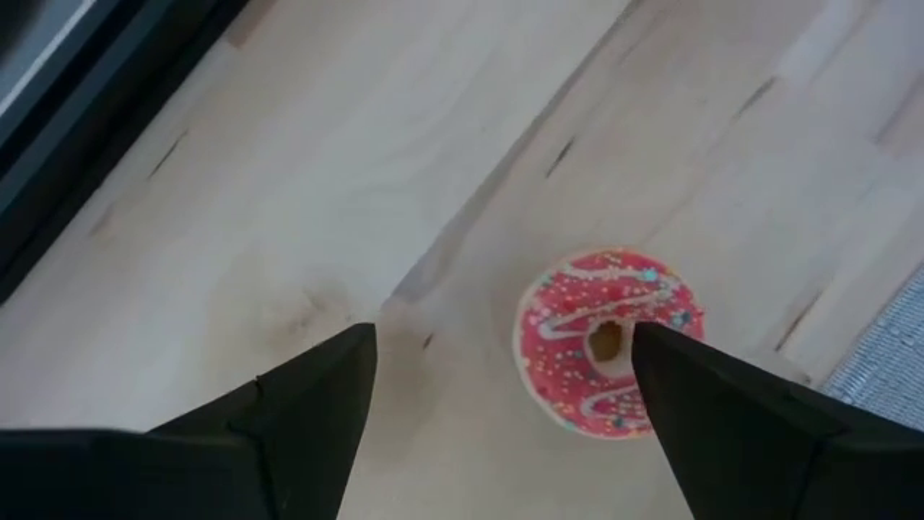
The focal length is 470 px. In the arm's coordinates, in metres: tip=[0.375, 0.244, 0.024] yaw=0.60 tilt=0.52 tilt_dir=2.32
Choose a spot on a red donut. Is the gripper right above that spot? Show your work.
Red donut: pixel (607, 343)
Where the gripper would land: (508, 345)
Error right in the picture: about 0.026 m
Error up in the picture: about 0.001 m
Picture right, in the arm's axes = (cos(yaw), sin(yaw)) = (cos(0.60), sin(0.60)) = (0.825, 0.565)
Picture up, in the arm's axes = (-sin(yaw), cos(yaw)) = (-0.565, 0.825)
Move = error right * picture right + error up * picture up = 0.026 * (0.825, 0.565) + 0.001 * (-0.565, 0.825) = (0.021, 0.016) m
Goal = tip + move = (0.375, 0.244) + (0.021, 0.016) = (0.396, 0.260) m
Length of the move = sqrt(0.021^2 + 0.016^2) = 0.026 m
Lined up (within 0.02 m)? 0.026 >= 0.02, so no
